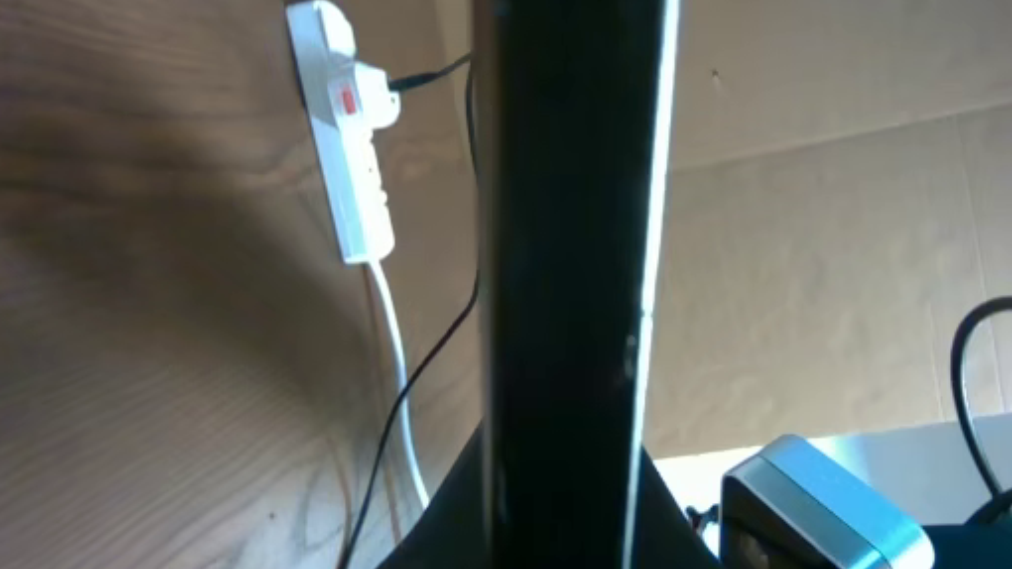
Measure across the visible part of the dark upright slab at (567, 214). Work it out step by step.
Real size ≈ 1.4 cm
Opposite edges: (483, 214), (661, 214)
Apparent size = 661 − 483 = 178 px
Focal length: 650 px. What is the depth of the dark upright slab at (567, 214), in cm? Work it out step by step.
Depth = focal length × real size / apparent size = 650 × 1.4 / 178 = 5.1 cm
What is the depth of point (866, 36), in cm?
86.1
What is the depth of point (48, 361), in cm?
25.2
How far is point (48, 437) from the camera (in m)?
0.246
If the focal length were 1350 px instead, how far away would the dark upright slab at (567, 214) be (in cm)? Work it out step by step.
Depth = focal length × real size / apparent size = 1350 × 1.4 / 178 = 10.6 cm
